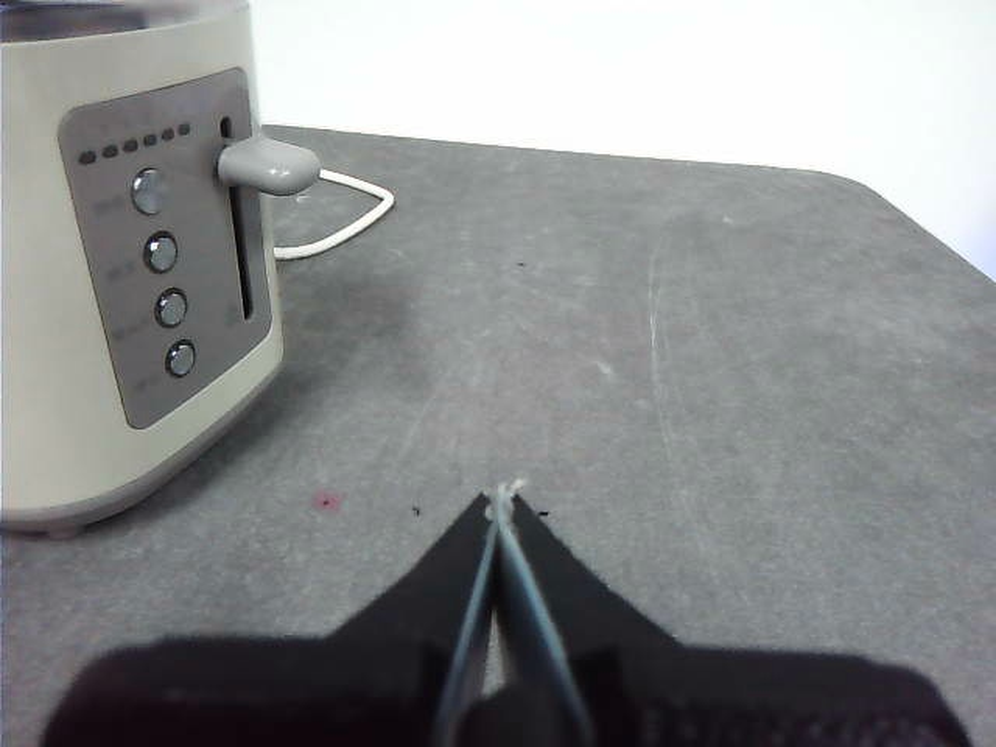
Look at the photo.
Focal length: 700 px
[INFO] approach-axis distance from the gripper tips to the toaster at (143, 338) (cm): 10.9
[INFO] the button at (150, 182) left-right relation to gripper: left
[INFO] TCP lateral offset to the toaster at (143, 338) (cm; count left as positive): 12.2
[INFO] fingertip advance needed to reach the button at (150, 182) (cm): 11.1
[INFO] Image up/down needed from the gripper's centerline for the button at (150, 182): up
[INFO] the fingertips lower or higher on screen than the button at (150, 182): lower
